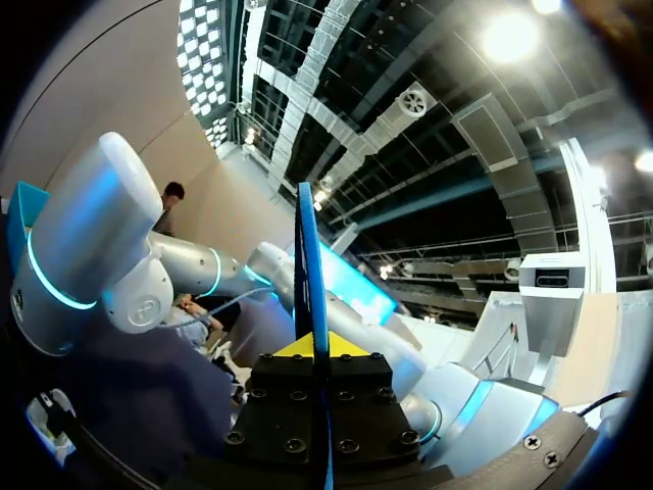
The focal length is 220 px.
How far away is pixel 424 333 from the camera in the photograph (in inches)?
106.48

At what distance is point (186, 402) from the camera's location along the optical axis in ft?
1.43

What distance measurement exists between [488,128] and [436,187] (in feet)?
7.15

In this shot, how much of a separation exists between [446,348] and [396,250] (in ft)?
17.17

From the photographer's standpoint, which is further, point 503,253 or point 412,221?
point 412,221

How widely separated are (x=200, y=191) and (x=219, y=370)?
80.57 inches

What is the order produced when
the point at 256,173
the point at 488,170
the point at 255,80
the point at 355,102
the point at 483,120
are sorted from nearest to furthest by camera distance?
the point at 483,120
the point at 488,170
the point at 355,102
the point at 255,80
the point at 256,173

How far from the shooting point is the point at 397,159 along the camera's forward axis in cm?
471.9

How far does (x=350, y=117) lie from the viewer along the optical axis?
4430 mm

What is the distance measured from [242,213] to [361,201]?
507.1cm

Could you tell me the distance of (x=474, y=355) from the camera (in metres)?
1.53

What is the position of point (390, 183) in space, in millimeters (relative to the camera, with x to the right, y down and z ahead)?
(1774, -1800, 5443)

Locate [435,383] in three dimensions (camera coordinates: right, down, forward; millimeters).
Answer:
(278, 334, 413)

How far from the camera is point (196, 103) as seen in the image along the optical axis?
428.9cm

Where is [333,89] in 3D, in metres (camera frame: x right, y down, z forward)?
(0.202, -3.726, 3.995)

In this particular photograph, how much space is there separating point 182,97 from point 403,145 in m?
4.46

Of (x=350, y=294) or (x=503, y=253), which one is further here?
(x=503, y=253)

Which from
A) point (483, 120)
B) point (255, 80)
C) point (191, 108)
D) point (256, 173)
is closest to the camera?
point (191, 108)

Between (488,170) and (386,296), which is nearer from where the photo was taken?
(386,296)

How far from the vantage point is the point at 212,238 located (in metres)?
2.05

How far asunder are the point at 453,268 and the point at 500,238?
1.99 meters

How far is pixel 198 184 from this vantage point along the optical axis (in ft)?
7.05

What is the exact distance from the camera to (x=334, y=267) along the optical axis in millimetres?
1881
